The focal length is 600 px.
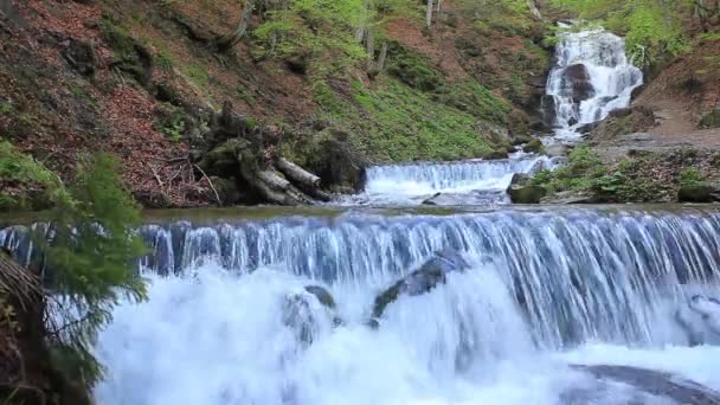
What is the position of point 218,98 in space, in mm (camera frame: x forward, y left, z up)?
(14617, 3434, 2514)

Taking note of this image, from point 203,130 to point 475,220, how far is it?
584 cm

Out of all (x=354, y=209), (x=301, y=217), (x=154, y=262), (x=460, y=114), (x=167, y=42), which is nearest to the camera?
(x=154, y=262)

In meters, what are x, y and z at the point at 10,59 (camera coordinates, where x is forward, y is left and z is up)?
(9.25, 5.37, 2.19)

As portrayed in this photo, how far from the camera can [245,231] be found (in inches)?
288

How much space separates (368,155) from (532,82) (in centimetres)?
1655

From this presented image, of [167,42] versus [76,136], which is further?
[167,42]

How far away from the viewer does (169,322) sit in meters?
6.09

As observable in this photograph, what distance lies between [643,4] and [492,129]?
23.8 ft

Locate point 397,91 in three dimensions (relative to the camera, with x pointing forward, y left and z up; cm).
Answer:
(2475, -153, 455)

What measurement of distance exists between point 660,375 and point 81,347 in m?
5.44

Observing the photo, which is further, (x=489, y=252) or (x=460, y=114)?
(x=460, y=114)

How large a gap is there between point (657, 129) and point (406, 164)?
8733 mm

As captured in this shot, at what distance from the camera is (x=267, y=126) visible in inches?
519

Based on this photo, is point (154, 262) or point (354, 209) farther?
point (354, 209)

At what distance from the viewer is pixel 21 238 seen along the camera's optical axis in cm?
595

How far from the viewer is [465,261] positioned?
7.41 meters

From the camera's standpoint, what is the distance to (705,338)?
23.9 ft

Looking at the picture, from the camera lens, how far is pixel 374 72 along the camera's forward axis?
24.5 meters

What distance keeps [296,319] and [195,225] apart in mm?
1886

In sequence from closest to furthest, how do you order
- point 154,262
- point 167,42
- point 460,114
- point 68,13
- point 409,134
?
1. point 154,262
2. point 68,13
3. point 167,42
4. point 409,134
5. point 460,114

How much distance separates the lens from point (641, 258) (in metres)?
7.98

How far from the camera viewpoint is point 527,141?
75.9ft
